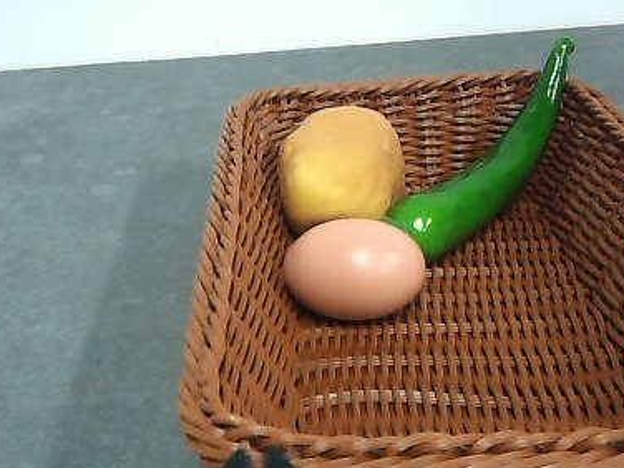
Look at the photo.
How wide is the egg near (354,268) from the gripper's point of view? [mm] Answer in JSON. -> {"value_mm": 42}
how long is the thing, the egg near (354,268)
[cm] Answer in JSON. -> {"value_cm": 5.9}
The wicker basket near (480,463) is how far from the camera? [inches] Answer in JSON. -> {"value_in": 7.6}
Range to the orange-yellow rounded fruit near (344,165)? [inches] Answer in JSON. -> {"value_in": 13.6}
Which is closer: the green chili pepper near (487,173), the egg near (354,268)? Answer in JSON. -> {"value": "egg"}
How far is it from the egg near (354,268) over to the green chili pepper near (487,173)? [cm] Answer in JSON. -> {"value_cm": 11.1}
